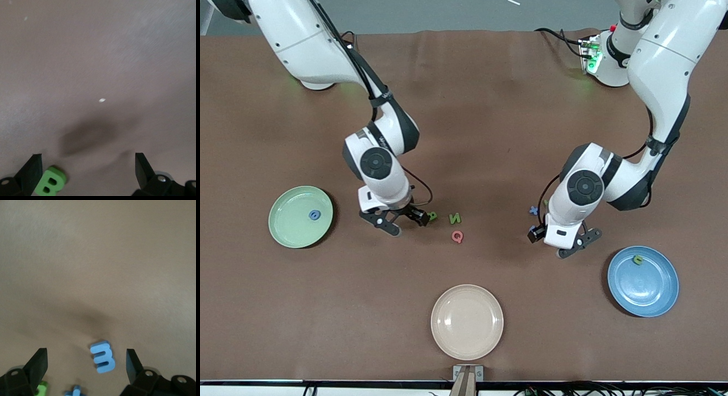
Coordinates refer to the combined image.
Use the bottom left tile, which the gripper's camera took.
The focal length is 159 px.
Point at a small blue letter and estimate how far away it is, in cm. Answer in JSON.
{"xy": [103, 357], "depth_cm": 19.2}
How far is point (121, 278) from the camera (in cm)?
18.4
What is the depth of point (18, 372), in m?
0.109
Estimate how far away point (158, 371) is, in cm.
20.2
